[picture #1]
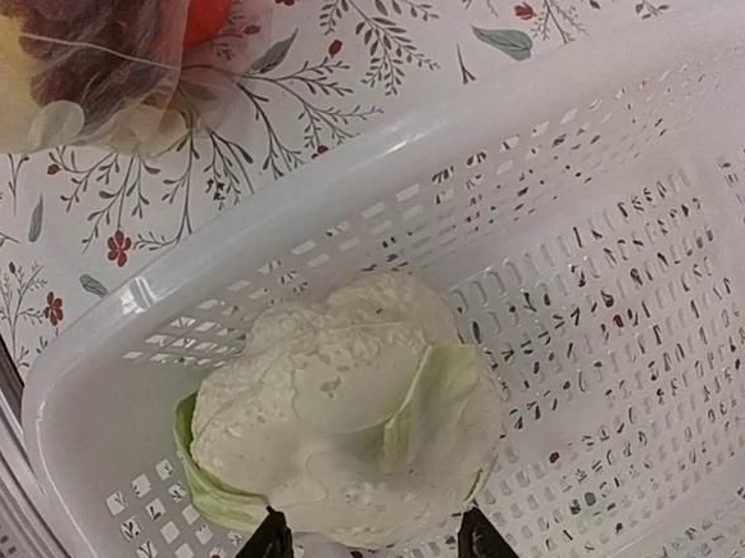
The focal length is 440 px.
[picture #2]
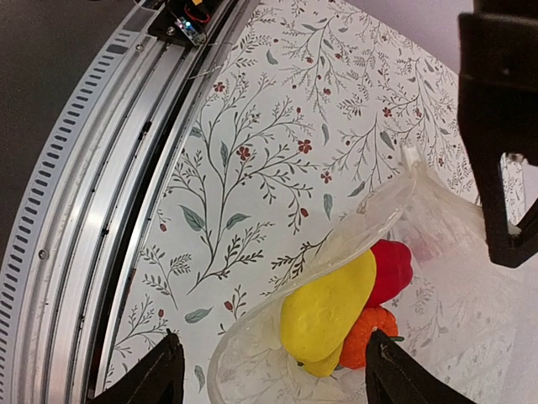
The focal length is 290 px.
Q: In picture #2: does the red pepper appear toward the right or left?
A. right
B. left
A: A
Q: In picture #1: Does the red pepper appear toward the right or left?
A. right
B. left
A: B
